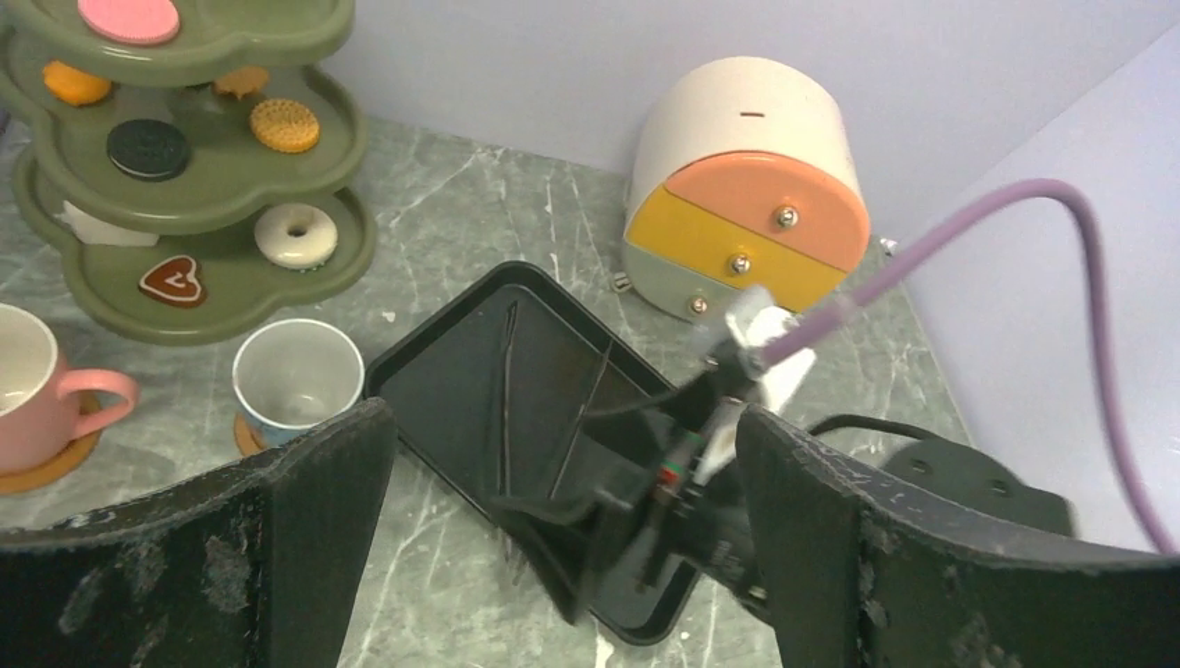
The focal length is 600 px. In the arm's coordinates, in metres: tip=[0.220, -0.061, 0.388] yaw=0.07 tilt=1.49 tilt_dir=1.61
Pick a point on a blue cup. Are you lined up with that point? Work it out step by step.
Blue cup: pixel (297, 362)
Spot straight below the gripper: (375, 625)
Error right in the picture ≈ -0.100 m
Error up in the picture ≈ 0.167 m
Picture right, in the arm's axes = (cos(yaw), sin(yaw)) = (cos(0.07), sin(0.07)) = (0.998, 0.070)
Picture up, in the arm's axes = (-sin(yaw), cos(yaw)) = (-0.070, 0.998)
Move = error right · picture right + error up · picture up = -0.100 · (0.998, 0.070) + 0.167 · (-0.070, 0.998) = (-0.111, 0.160) m
Target = tip + move = (0.220, -0.061) + (-0.111, 0.160) = (0.109, 0.099) m
Length of the move = √((-0.111)² + 0.160²) = 0.195 m
Lined up (within 0.02 m)? 0.195 ≥ 0.02, so no
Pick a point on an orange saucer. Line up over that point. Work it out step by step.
Orange saucer: pixel (80, 452)
Spot straight below the gripper: (375, 625)
Error right in the picture ≈ -0.222 m
Error up in the picture ≈ 0.094 m
Picture right, in the arm's axes = (cos(yaw), sin(yaw)) = (cos(0.07), sin(0.07)) = (0.998, 0.070)
Picture up, in the arm's axes = (-sin(yaw), cos(yaw)) = (-0.070, 0.998)
Move = error right · picture right + error up · picture up = -0.222 · (0.998, 0.070) + 0.094 · (-0.070, 0.998) = (-0.228, 0.078) m
Target = tip + move = (0.220, -0.061) + (-0.228, 0.078) = (-0.008, 0.017) m
Length of the move = √((-0.228)² + 0.078²) = 0.241 m
Already lined up (within 0.02 m)? 0.241 ≥ 0.02, so no
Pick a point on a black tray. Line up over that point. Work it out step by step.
Black tray: pixel (436, 379)
Spot straight below the gripper: (375, 625)
Error right in the picture ≈ 0.013 m
Error up in the picture ≈ 0.211 m
Picture right, in the arm's axes = (cos(yaw), sin(yaw)) = (cos(0.07), sin(0.07)) = (0.998, 0.070)
Picture up, in the arm's axes = (-sin(yaw), cos(yaw)) = (-0.070, 0.998)
Move = error right · picture right + error up · picture up = 0.013 · (0.998, 0.070) + 0.211 · (-0.070, 0.998) = (-0.002, 0.211) m
Target = tip + move = (0.220, -0.061) + (-0.002, 0.211) = (0.218, 0.150) m
Length of the move = √((-0.002)² + 0.211²) = 0.211 m
Already lined up (within 0.02 m)? 0.211 ≥ 0.02, so no
